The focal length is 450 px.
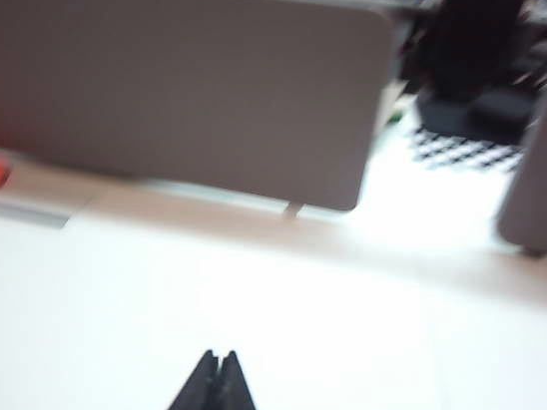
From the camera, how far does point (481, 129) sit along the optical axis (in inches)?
45.24

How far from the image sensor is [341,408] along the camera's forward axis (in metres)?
0.46

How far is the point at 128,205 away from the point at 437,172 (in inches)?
24.13

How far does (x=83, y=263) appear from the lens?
0.60 m

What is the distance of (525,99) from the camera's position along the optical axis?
3.875 feet

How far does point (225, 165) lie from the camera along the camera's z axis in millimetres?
702

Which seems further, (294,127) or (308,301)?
(294,127)

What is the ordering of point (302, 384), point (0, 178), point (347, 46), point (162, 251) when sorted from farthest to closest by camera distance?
point (0, 178), point (162, 251), point (347, 46), point (302, 384)

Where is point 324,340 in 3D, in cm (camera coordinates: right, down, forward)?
(6.0, 15.8, 53.4)

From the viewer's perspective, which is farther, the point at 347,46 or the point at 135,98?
the point at 135,98

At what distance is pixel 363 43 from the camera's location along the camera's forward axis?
56.1 centimetres

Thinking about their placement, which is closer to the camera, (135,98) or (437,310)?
(437,310)

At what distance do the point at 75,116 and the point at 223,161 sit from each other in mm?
239

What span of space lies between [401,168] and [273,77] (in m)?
0.43

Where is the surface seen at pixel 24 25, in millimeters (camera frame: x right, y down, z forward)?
(-346, -250, 622)

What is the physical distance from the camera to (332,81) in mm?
595

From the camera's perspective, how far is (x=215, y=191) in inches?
30.78

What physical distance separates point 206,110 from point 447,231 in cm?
43.7

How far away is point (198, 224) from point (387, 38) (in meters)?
0.38

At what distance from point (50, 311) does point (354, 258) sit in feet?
1.33

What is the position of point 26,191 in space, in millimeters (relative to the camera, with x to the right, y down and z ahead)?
(-395, -22, 722)

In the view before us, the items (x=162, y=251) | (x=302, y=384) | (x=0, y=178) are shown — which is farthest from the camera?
(x=0, y=178)

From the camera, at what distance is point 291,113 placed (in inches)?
24.82
